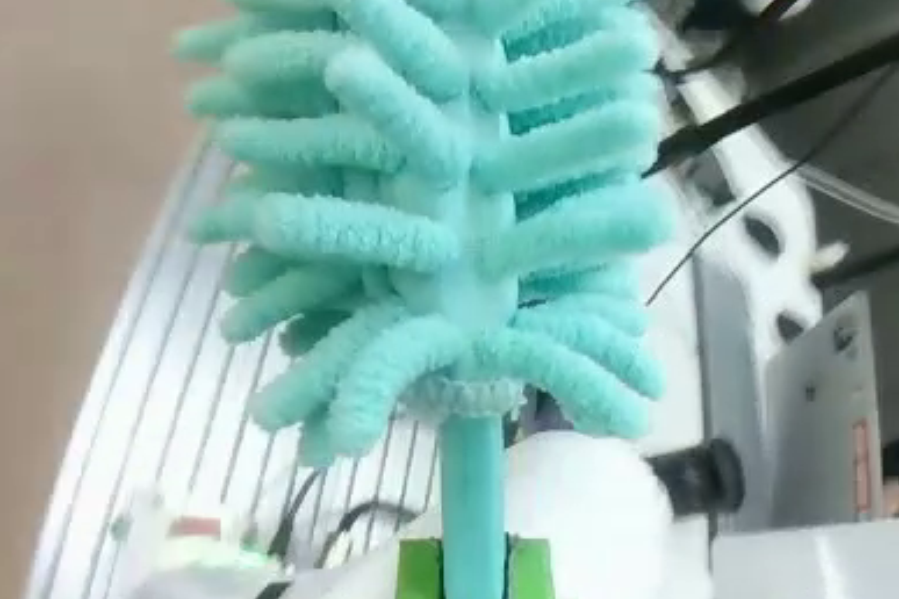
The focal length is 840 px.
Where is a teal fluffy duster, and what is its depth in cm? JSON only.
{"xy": [428, 112], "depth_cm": 10.0}
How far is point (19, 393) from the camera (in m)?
0.444
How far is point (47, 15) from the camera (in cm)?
50.7
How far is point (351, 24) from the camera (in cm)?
9.7
